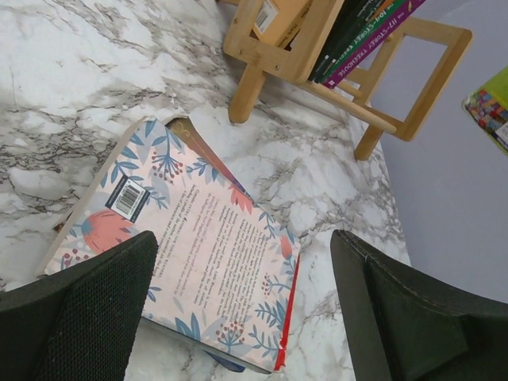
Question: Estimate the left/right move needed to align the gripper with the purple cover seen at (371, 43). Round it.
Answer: Right: 16 centimeters

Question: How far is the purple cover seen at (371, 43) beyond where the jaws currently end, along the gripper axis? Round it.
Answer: ~35 centimeters

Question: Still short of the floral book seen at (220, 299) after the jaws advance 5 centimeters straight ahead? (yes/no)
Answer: No

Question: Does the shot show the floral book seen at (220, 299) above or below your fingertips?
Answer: Below

